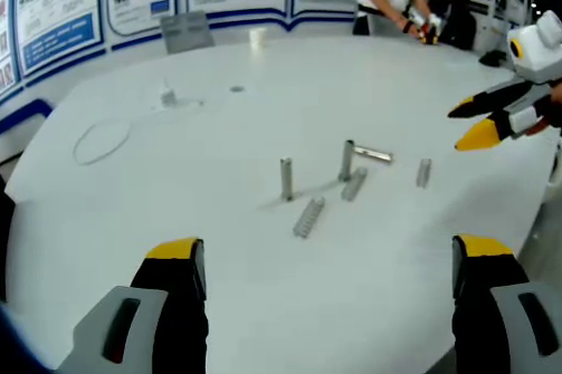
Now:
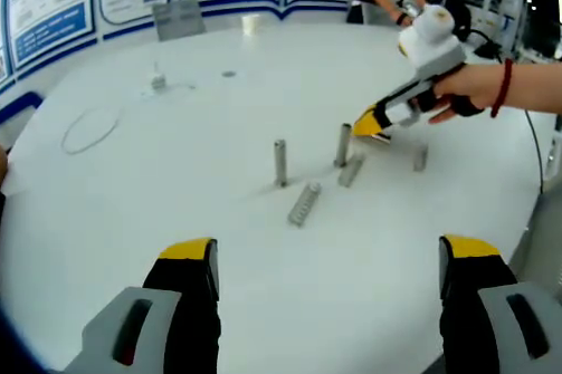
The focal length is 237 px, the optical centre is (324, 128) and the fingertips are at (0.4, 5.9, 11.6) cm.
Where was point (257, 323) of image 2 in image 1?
[259, 327]
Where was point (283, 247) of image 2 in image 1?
[287, 258]
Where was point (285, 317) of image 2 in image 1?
[287, 322]
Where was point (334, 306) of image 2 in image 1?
[337, 312]
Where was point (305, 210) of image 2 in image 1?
[310, 223]
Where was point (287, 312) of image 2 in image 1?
[290, 317]
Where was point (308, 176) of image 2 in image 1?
[313, 191]
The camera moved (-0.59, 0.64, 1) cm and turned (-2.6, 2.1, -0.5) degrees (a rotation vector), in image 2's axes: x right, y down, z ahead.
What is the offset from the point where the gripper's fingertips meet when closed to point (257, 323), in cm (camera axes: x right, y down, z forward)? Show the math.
Same point in image 1: (259, 327)
Lens distortion: too large to triangulate
Estimated depth ≈ 13.1 cm
Right of the camera ≈ -5.2 cm
Down from the camera ≈ 15.0 cm
Offset = (right, down, depth) - fingertips = (-5.2, 15.0, 13.1) - (0.4, 5.9, 11.6) = (-5.6, 9.1, 1.5) cm
Would the fingertips close on that exact spot? no
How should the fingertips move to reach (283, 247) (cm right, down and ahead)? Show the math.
Same point in image 1: (287, 258)
Lens distortion: too large to triangulate
Estimated depth ≈ 19.5 cm
Right of the camera ≈ -3.8 cm
Down from the camera ≈ 10.9 cm
Offset = (right, down, depth) - fingertips = (-3.8, 10.9, 19.5) - (0.4, 5.9, 11.6) = (-4.2, 5.0, 7.9) cm
Would the fingertips close on that exact spot? no
